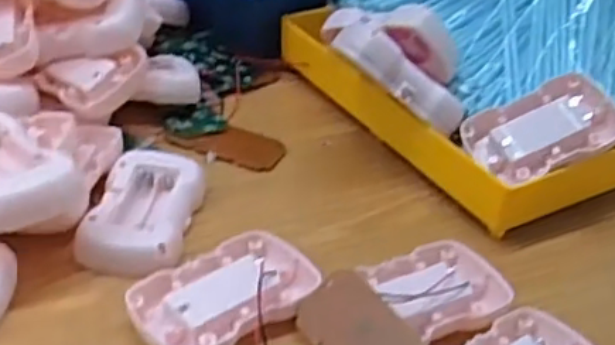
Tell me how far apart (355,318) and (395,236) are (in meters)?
0.088

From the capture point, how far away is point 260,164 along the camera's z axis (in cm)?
50.0

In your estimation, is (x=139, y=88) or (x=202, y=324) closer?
(x=202, y=324)

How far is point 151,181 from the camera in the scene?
463mm

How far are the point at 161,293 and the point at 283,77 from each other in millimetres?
252

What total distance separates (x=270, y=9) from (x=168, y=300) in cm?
31.1

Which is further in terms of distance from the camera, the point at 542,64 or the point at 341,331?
the point at 542,64

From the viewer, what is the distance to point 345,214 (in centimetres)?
46.6

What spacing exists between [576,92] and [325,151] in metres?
0.158

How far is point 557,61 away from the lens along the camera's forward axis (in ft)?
1.678

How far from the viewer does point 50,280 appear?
40.7 centimetres

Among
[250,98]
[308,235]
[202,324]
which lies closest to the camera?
[202,324]

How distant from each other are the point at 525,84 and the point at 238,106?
193 millimetres

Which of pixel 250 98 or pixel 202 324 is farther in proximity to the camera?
pixel 250 98

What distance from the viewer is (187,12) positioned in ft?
2.058

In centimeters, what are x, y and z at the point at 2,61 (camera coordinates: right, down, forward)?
(-17.5, -6.4, 46.9)

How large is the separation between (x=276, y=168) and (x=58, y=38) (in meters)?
0.154

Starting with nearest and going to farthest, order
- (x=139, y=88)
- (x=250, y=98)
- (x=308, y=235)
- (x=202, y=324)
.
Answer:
(x=202, y=324), (x=308, y=235), (x=139, y=88), (x=250, y=98)

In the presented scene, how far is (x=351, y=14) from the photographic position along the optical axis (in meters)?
0.517

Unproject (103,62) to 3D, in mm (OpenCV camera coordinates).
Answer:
(-124, -67, 496)

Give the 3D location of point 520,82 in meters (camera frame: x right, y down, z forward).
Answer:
(0.135, -0.057, 0.510)

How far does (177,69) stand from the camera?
53.2 centimetres

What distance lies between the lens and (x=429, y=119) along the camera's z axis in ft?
1.552
